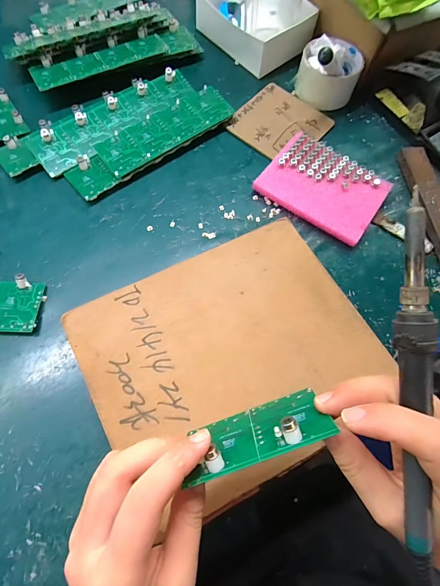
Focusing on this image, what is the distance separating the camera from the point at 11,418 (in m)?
0.305

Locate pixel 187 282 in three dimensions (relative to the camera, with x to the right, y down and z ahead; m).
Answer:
(-0.033, -0.011, 0.346)

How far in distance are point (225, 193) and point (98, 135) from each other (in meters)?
0.177

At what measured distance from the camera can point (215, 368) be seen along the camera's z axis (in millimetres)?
310

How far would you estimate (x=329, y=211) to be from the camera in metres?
0.398

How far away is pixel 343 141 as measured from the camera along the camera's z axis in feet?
1.543

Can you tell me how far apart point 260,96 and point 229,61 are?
0.092 metres

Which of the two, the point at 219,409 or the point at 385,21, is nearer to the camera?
the point at 219,409

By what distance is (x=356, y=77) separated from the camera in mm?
466

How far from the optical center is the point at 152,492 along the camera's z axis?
0.528 ft

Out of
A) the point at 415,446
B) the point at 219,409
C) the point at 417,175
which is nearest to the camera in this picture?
the point at 415,446

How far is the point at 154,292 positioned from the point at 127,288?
0.027 meters

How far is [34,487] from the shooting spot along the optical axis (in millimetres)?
284

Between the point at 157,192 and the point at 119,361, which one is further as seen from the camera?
the point at 157,192

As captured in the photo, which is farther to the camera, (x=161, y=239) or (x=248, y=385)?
(x=161, y=239)

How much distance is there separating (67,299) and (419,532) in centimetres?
33.5

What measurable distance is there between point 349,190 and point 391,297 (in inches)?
5.53

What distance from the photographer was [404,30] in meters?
0.436

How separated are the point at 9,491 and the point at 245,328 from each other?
0.243 m

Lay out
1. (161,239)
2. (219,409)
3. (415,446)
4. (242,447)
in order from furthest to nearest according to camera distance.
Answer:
(161,239) → (219,409) → (242,447) → (415,446)

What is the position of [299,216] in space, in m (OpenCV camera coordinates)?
(0.094, -0.091, 0.399)

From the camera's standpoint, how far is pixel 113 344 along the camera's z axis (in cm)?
31.7

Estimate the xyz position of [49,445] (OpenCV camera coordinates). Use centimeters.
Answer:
(-15.0, 13.4, 29.8)
